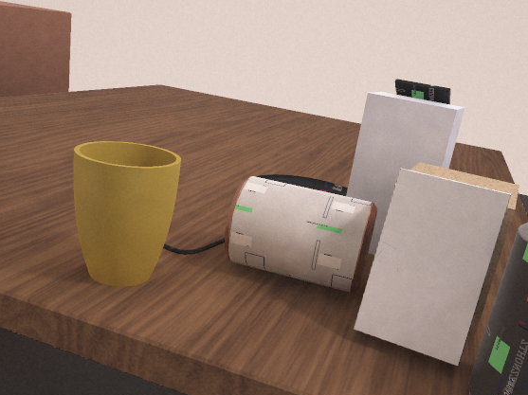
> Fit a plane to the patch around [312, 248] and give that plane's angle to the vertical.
About 4°
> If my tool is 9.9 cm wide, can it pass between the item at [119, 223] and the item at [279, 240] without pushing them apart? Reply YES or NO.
NO
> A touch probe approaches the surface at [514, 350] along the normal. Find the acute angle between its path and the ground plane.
About 0°
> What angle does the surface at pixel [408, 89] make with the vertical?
About 49°
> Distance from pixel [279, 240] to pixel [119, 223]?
About 12.1 cm
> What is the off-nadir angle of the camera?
About 74°
